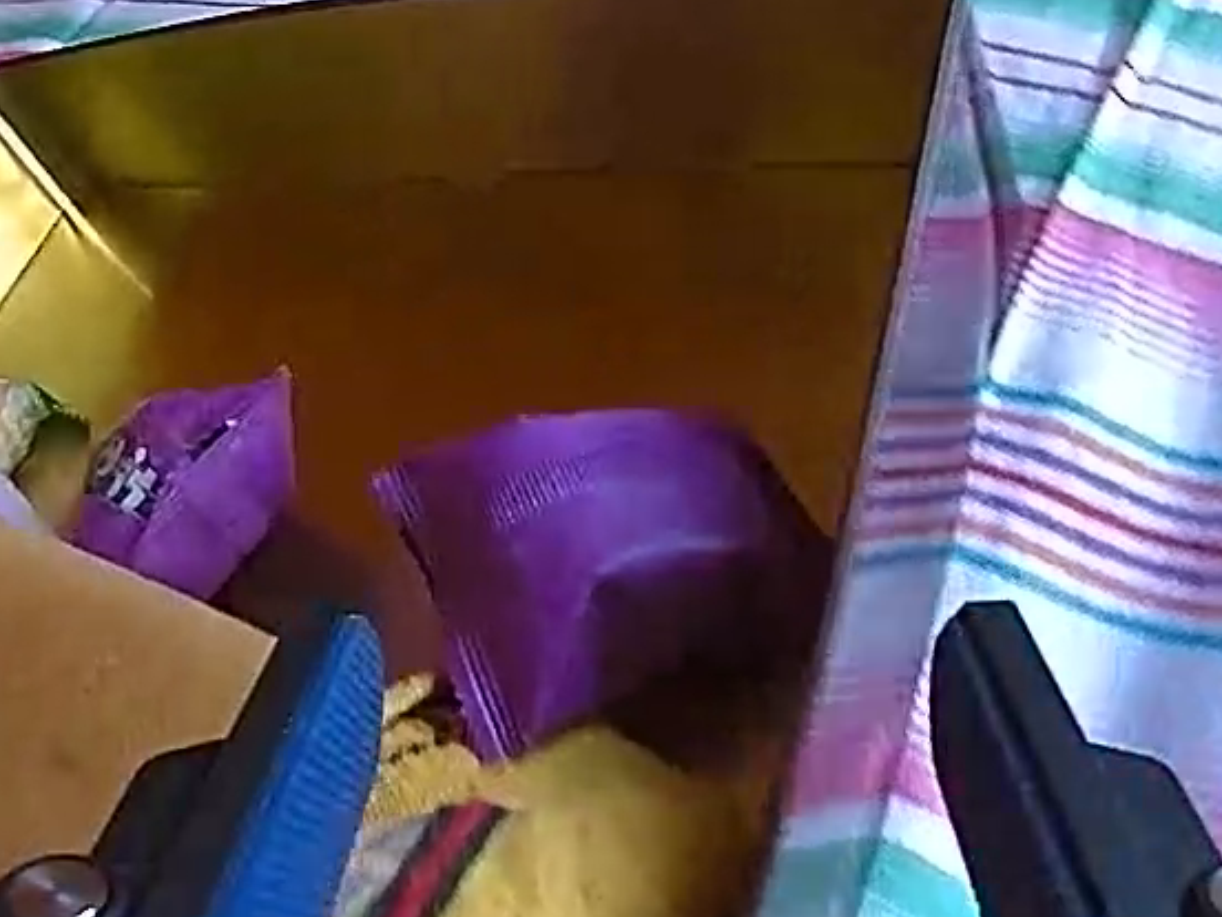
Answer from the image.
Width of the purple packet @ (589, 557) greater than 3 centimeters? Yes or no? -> Yes.
